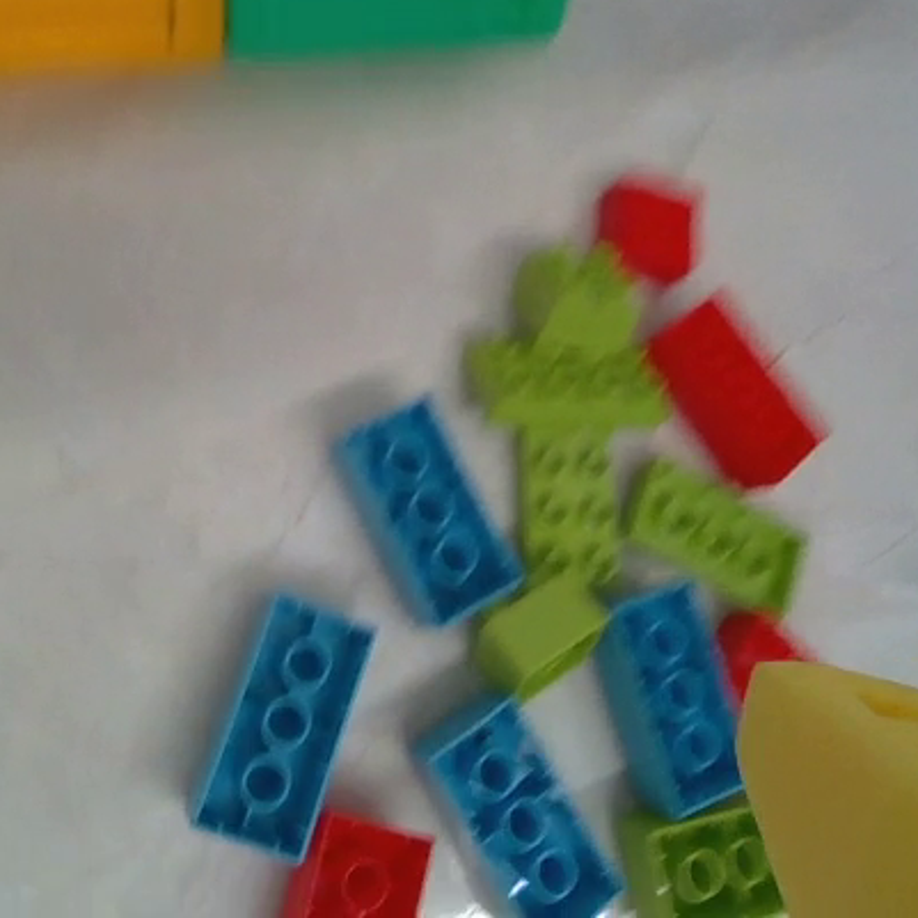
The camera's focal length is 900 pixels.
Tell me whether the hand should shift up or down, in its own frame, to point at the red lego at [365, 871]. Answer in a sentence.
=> In gripper coordinates, pointing straight at the red lego at [365, 871] requires the gripper to move down.
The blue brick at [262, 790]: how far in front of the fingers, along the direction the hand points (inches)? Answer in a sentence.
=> Depth-wise, along the approach, the blue brick at [262, 790] lies in front of the fingers by 4in.
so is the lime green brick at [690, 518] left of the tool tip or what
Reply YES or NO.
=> NO
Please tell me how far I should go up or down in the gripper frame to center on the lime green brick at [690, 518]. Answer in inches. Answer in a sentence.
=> The TCP, moving up or down in the end effector's frame to center on the lime green brick at [690, 518], needs to go 4in down.
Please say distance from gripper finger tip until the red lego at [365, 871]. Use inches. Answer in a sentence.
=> The Euclidean distance from the gripper fingertips to the red lego at [365, 871] is 7in.
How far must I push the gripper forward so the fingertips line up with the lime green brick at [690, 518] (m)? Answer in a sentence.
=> The approach depth from the fingertips to the lime green brick at [690, 518] is about 0.18m.
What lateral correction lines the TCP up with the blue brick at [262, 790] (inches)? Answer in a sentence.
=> The lateral shift required before the jaws line up with the blue brick at [262, 790] is 1in left.
